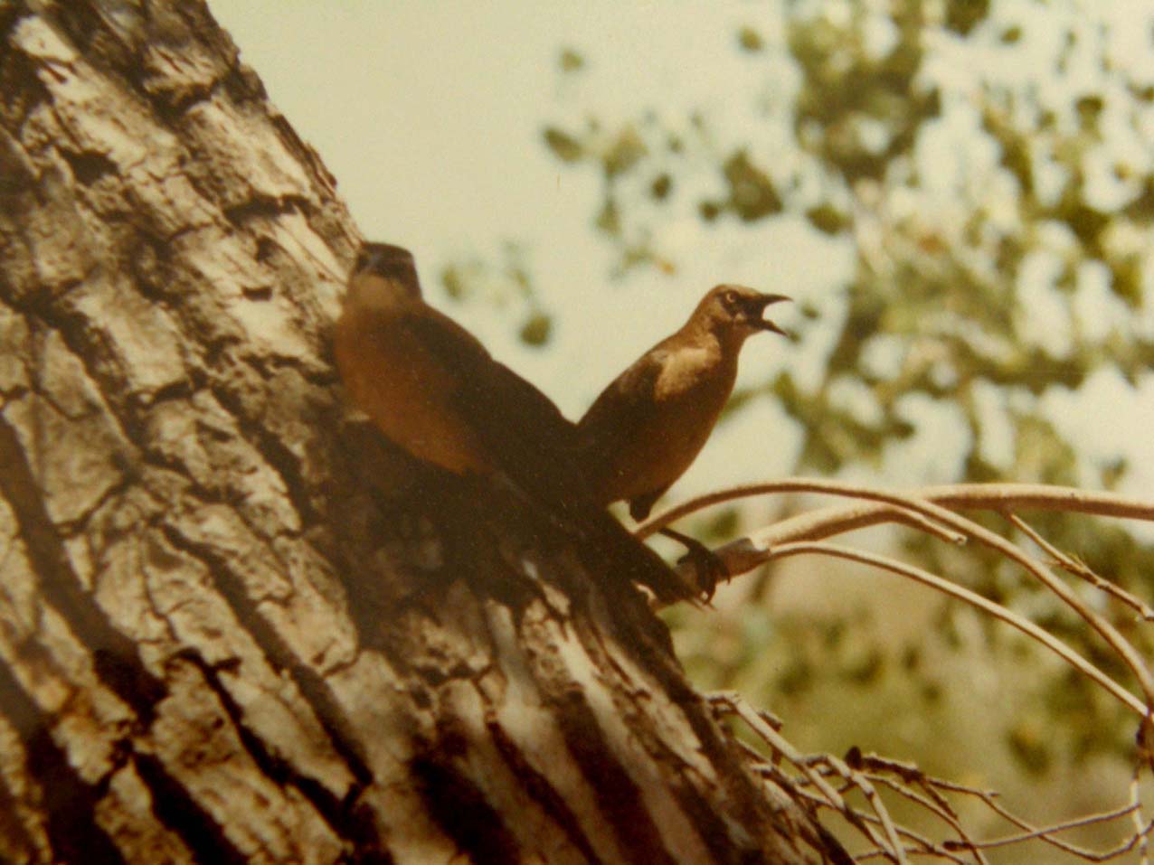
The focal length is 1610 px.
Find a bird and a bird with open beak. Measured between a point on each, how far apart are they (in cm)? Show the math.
Bird: pixel (472, 408), depth: about 90.6 cm
Bird with open beak: pixel (670, 402), depth: about 113.4 cm
Offset across the image: about 12.5 cm
Depth offset = 113.4 - 90.6 = 22.8 cm
Straight-line distance = sqrt(offset across the image^2 + depth offset^2) = sqrt(12.5^2 + 22.8^2) = 26.0 cm
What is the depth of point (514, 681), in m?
0.796
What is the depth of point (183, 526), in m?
0.796
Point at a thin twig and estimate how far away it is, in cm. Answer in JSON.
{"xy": [973, 601], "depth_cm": 93.1}
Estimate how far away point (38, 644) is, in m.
0.761
